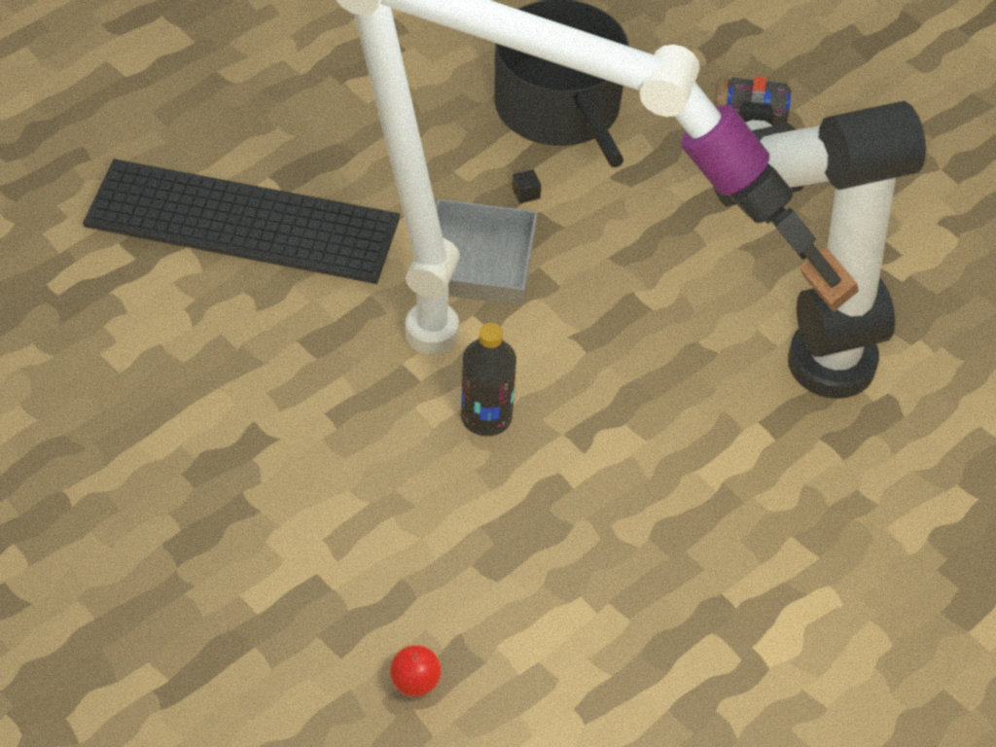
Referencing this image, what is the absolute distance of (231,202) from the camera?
108.25 inches

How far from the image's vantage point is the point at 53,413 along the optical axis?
2.532 meters

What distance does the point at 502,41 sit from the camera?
2162mm

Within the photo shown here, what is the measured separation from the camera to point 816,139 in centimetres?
237.3

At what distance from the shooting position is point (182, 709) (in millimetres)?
2275

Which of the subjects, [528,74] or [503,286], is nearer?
[503,286]

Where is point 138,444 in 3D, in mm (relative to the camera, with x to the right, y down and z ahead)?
(-472, 93, 2507)

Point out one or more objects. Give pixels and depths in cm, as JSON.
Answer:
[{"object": "bottle", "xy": [488, 382], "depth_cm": 244.1}, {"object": "cube", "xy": [526, 186], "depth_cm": 276.7}]

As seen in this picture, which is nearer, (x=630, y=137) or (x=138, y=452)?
(x=138, y=452)

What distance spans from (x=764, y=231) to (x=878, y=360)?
0.957 ft

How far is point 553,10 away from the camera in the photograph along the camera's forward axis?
2.905m

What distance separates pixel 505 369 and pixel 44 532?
0.621m

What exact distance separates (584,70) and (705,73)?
0.840 meters

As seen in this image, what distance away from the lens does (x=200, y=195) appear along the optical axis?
275.6 cm

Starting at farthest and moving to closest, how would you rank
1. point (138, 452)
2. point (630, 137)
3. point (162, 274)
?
point (630, 137) > point (162, 274) > point (138, 452)

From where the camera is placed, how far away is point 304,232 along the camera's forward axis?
2.722 meters

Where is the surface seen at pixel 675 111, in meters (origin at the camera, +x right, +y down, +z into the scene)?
(0.202, -0.299, 2.174)

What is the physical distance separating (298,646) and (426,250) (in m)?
0.532
